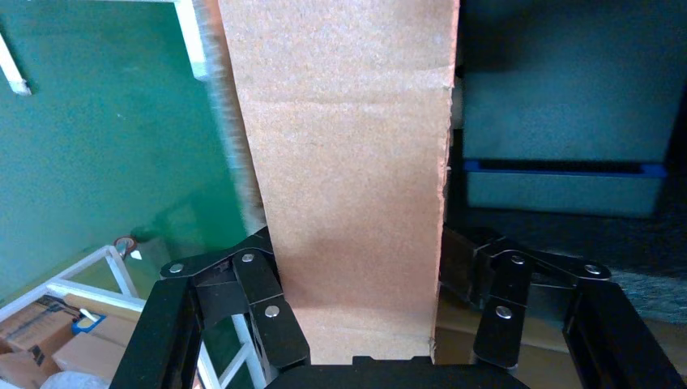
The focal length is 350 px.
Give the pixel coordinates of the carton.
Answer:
(348,162)

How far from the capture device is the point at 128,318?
1122 mm
